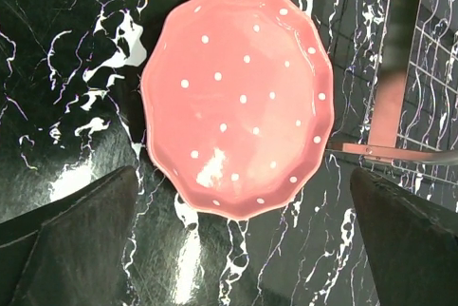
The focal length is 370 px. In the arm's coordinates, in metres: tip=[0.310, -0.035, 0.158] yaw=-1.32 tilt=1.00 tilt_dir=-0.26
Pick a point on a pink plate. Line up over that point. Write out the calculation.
Pink plate: pixel (237, 79)
Going straight down, the gripper lands at: (121, 142)
Error right in the picture: about 0.095 m
Error up in the picture: about 0.051 m
Picture right, in the arm's axes = (cos(yaw), sin(yaw)) = (cos(-1.32), sin(-1.32)) = (0.248, -0.969)
Picture up, in the arm's axes = (-sin(yaw), cos(yaw)) = (0.969, 0.248)
Move = error right * picture right + error up * picture up = 0.095 * (0.248, -0.969) + 0.051 * (0.969, 0.248) = (0.073, -0.079) m
Target = tip + move = (0.310, -0.035) + (0.073, -0.079) = (0.383, -0.114) m
Distance to move = sqrt(0.073^2 + (-0.079)^2) = 0.108 m
Lined up before the move (within 0.02 m)? 0.108 >= 0.02, so no
